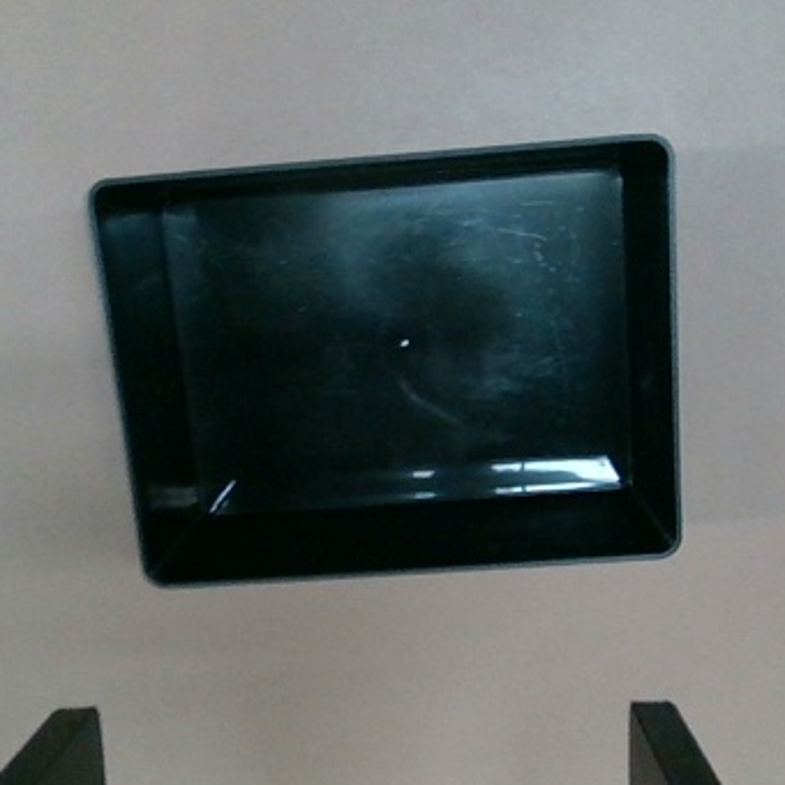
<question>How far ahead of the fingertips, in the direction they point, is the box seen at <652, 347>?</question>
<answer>about 39.4 cm</answer>
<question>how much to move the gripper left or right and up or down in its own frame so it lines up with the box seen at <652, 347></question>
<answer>15.4 cm to the right; 4.3 cm up</answer>
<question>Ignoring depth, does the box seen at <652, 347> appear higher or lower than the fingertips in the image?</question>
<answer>higher</answer>
